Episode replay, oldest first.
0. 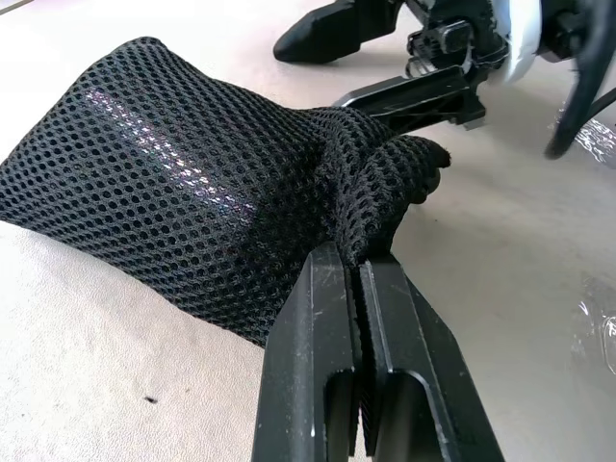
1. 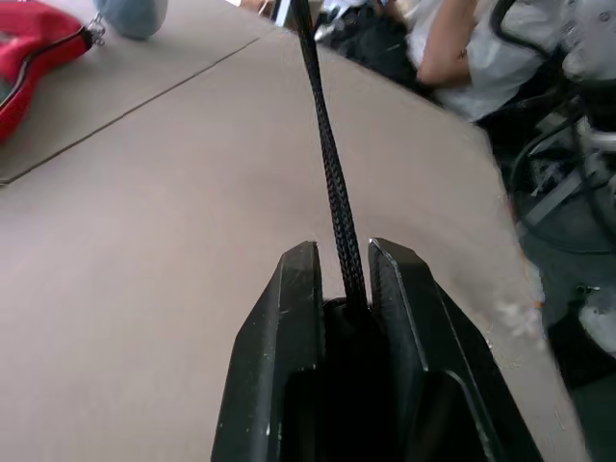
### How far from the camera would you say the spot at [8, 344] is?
15.3 centimetres

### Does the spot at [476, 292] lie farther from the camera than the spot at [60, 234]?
yes

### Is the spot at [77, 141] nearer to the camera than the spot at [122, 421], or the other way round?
the spot at [122, 421]

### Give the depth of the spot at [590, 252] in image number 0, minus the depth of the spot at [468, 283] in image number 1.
-14.3 centimetres

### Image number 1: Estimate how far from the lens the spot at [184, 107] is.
33.8 centimetres

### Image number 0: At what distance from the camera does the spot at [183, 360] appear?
12.4 centimetres

